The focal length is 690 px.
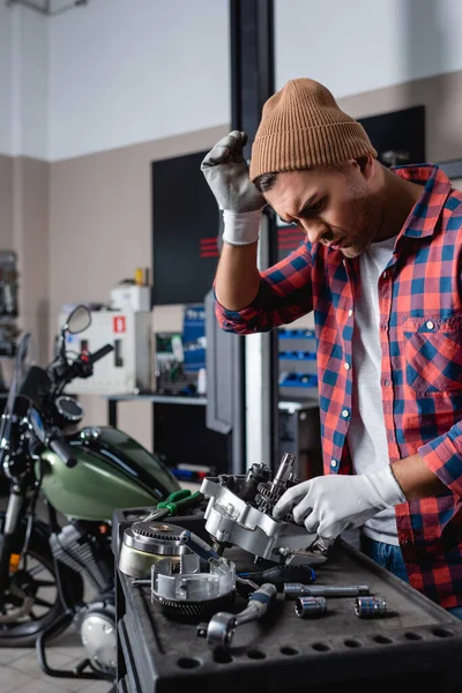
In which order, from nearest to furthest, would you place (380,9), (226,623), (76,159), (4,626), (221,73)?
1. (226,623)
2. (4,626)
3. (380,9)
4. (221,73)
5. (76,159)

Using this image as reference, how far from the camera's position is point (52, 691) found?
225 centimetres

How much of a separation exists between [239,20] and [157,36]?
1998mm

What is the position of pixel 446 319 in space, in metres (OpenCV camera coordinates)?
(0.34, -0.04, 1.08)

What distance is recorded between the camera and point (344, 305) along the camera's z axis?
48.2 inches

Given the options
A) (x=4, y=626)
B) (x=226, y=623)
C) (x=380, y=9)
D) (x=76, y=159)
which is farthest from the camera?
(x=76, y=159)

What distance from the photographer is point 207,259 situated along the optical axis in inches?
171

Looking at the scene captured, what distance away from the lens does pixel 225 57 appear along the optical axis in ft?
13.9

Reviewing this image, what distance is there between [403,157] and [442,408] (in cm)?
256

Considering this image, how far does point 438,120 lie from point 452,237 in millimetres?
2583

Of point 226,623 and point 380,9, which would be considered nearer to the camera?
point 226,623

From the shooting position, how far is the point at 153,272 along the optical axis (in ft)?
14.9

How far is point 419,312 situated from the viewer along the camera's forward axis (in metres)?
1.10

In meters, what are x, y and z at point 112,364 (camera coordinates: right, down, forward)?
(-0.73, 0.11, 4.28)

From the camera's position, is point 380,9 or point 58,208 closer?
point 380,9

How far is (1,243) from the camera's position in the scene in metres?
5.00

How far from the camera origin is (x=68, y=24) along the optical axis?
503cm

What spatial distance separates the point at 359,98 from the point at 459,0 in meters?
0.65

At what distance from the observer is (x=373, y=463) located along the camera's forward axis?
1184 millimetres

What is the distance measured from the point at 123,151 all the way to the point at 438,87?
7.31 ft

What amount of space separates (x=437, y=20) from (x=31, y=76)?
3024 millimetres

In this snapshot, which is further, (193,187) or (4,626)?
(193,187)

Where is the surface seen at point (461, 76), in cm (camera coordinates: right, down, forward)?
(112, -131, 336)
